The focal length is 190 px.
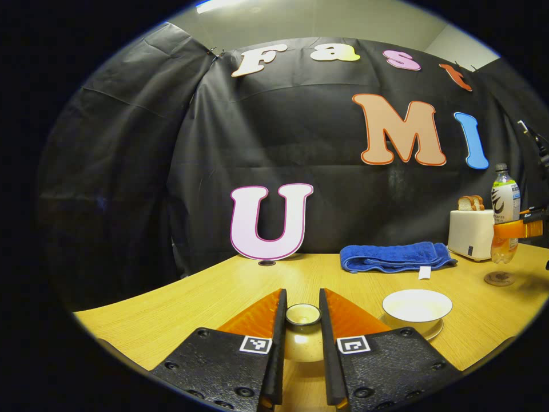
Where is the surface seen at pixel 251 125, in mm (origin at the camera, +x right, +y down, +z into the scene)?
(-110, -385, 709)

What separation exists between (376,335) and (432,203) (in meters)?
0.698

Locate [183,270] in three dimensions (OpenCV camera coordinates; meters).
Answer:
(-0.415, 0.312, 0.696)

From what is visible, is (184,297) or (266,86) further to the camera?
(266,86)

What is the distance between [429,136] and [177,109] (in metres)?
1.098

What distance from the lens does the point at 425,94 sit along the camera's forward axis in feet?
1.440

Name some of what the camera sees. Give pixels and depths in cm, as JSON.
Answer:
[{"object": "blue terry-cloth towel", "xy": [394, 256], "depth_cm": 41.3}]

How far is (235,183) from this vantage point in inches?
28.59

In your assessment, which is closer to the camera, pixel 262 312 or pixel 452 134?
pixel 262 312

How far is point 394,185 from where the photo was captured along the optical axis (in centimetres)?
53.7

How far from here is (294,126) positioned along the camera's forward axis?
0.643m

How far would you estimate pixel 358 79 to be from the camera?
53.4cm

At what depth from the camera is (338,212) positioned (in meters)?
0.613

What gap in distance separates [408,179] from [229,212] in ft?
2.253

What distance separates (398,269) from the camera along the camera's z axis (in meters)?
0.355

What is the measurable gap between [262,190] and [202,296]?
0.478 metres

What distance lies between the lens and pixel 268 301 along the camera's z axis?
113 millimetres

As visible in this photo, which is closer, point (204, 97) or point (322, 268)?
point (322, 268)
